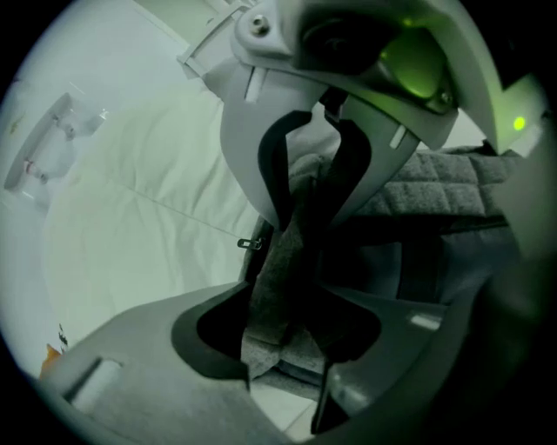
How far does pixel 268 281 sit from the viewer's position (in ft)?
0.308

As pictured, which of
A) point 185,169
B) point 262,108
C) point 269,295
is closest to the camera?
point 262,108

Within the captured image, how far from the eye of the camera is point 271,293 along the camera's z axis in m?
0.091

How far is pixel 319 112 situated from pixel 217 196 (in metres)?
0.230

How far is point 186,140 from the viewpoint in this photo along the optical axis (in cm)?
15.5

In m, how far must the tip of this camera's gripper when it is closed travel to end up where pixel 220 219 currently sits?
0.116

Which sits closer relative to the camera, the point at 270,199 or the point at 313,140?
the point at 270,199

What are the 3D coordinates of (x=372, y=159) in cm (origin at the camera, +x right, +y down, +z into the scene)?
(5.3, -3.5, 6.3)

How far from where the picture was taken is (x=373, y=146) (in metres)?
0.056

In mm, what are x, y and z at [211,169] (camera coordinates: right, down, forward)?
(-93, -69, 159)

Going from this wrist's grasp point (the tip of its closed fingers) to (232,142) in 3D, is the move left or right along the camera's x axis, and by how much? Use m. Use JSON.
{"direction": "left", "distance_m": 0.034}

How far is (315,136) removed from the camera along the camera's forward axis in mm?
208

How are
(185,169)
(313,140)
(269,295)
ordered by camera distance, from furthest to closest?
(313,140), (185,169), (269,295)

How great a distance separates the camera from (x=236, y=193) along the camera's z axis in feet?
0.565

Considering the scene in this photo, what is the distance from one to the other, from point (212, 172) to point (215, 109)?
0.113 metres

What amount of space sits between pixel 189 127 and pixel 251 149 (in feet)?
0.606

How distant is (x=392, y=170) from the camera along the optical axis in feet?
0.205

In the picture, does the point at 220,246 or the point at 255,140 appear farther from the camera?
the point at 220,246

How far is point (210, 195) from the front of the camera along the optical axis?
160 mm

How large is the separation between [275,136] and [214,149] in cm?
14.3

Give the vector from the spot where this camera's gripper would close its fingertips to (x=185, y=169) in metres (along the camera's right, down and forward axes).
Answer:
(-0.141, -0.126, 0.046)

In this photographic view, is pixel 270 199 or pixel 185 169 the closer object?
pixel 270 199

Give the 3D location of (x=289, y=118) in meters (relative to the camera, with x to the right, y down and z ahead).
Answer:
(0.005, -0.049, 0.054)

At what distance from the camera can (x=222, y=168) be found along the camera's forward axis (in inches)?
6.47

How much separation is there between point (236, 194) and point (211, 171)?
0.046 m

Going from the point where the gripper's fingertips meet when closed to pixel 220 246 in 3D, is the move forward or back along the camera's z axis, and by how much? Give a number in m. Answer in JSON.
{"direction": "forward", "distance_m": 0.052}

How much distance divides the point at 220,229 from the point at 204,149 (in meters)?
0.116
